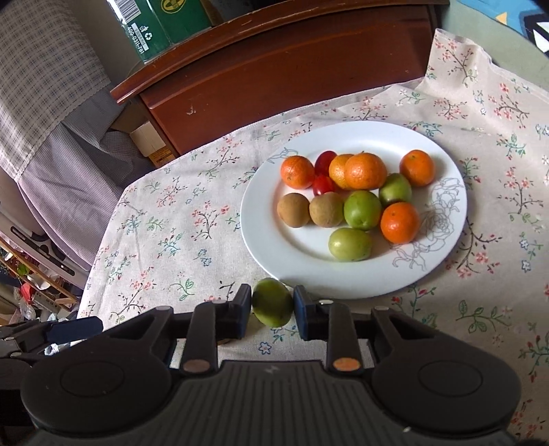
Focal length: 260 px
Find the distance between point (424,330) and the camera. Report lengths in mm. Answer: Somewhere near 68 mm.
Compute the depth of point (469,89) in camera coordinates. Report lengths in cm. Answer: 21.6 cm or so.
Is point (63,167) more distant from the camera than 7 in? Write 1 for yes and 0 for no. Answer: 1
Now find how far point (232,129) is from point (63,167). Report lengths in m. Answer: Roughly 0.410 m in a straight line.
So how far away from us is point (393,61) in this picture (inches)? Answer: Depth: 10.3 in.
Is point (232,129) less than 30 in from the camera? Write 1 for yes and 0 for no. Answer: 1
